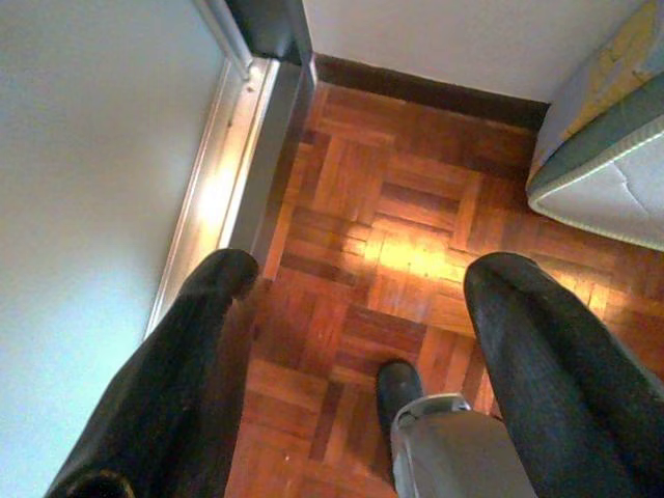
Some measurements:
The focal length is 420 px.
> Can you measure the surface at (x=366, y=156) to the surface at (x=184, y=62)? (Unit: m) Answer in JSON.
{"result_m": 0.304}
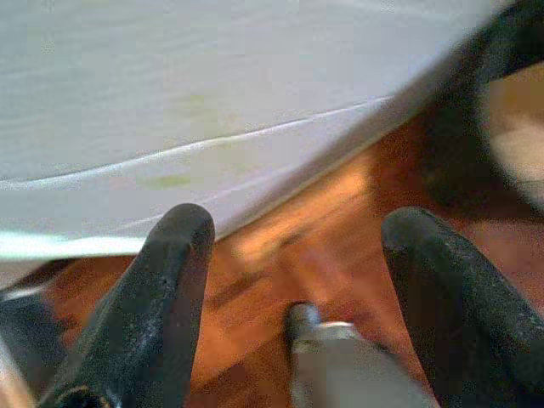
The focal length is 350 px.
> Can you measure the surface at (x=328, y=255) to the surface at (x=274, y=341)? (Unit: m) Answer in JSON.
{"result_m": 0.182}
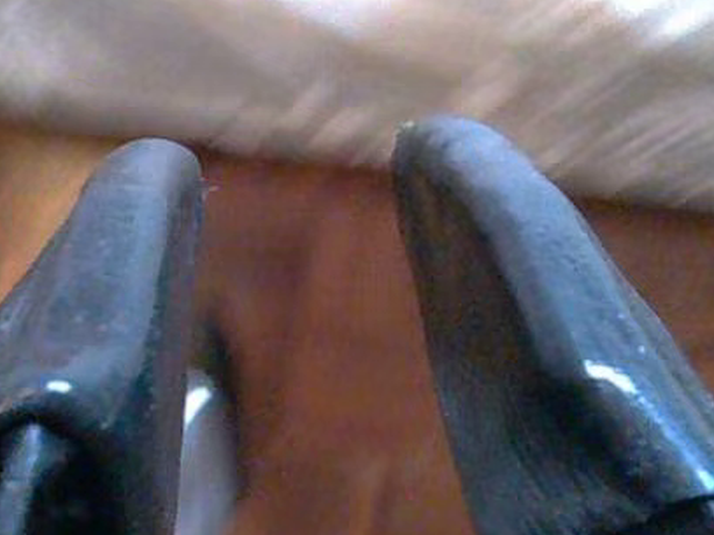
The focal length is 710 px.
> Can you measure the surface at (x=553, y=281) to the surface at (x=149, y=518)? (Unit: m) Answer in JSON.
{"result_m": 0.042}
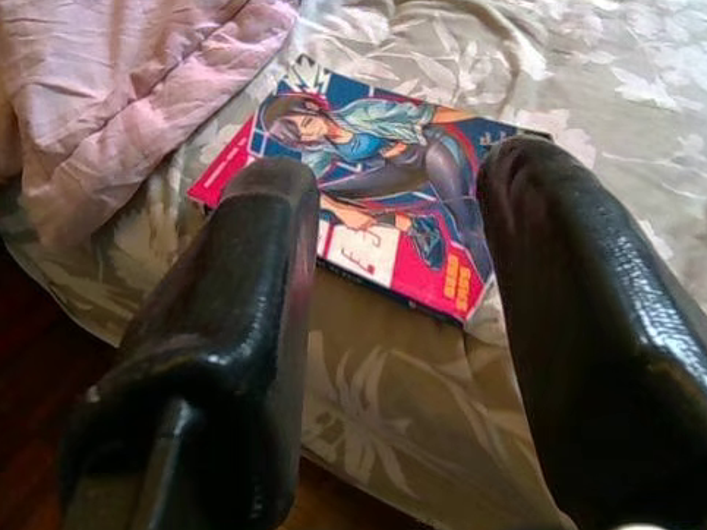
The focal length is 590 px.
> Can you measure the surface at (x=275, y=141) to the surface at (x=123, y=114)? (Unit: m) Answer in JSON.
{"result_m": 0.104}
